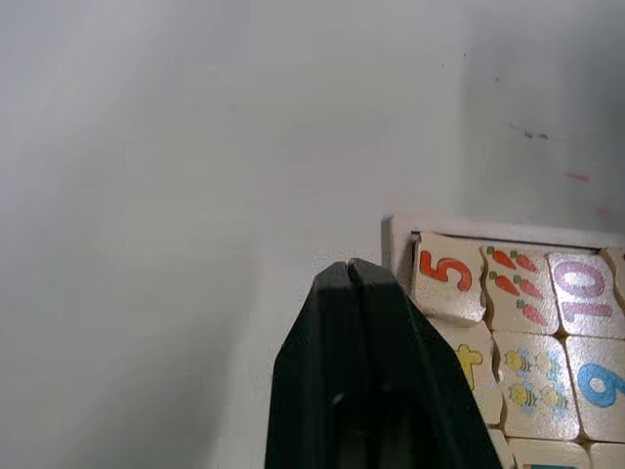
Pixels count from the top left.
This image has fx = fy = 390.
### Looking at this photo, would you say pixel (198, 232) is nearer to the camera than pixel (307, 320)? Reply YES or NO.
NO

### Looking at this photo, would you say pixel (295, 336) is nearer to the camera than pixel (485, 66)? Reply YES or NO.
YES

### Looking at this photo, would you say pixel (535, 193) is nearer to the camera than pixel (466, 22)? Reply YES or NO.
YES

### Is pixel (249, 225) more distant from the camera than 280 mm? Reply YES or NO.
NO

